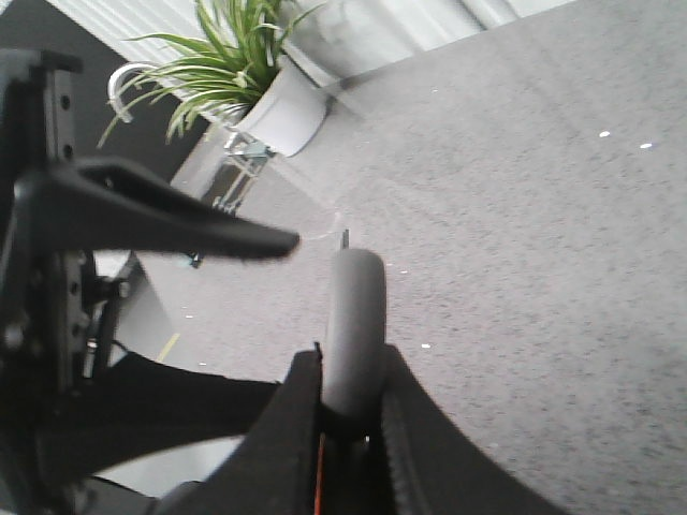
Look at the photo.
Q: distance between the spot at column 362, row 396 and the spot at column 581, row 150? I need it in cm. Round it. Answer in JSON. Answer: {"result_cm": 43}
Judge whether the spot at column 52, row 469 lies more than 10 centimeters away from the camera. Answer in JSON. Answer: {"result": true}
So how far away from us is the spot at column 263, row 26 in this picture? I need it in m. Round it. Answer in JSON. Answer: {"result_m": 0.95}
